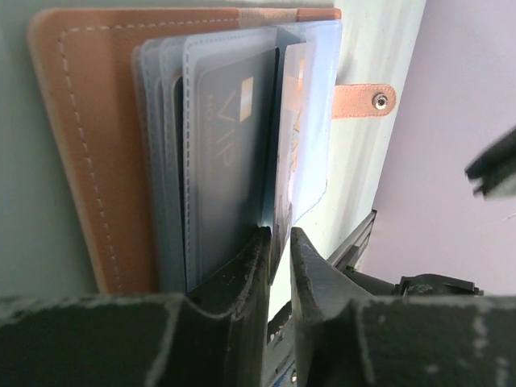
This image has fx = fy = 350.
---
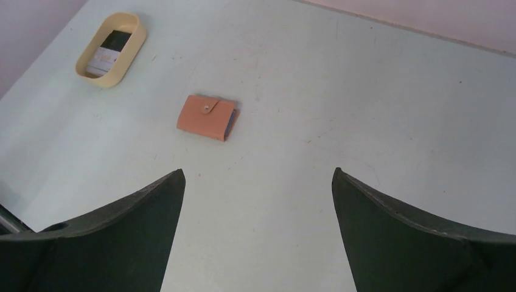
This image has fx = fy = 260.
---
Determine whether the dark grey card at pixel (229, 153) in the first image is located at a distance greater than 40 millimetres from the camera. Yes.
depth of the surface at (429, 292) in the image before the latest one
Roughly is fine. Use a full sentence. The scene depth at the surface at (429, 292) in the image before the latest one is 359 millimetres.
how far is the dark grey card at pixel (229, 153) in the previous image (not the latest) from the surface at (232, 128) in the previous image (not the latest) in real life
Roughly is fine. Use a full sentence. Going straight from the surface at (232, 128) in the previous image (not the latest) to the dark grey card at pixel (229, 153) in the previous image (not the latest) covers 7 millimetres.
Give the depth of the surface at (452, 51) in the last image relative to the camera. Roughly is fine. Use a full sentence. From the lens, the surface at (452, 51) in the last image is about 503 millimetres away.
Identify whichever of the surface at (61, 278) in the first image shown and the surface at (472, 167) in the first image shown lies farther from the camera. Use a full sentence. Comparing the surface at (61, 278) in the first image shown with the surface at (472, 167) in the first image shown, the object at greater depth is the surface at (472, 167) in the first image shown.
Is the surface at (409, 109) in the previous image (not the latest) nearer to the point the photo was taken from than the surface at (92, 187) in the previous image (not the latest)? No.
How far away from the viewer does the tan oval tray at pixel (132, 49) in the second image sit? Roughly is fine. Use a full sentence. The distance from the camera to the tan oval tray at pixel (132, 49) in the second image is 605 millimetres.
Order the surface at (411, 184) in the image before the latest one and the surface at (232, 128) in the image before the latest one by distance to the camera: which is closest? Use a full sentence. Measured from the camera, the closer of the surface at (411, 184) in the image before the latest one and the surface at (232, 128) in the image before the latest one is the surface at (232, 128) in the image before the latest one.
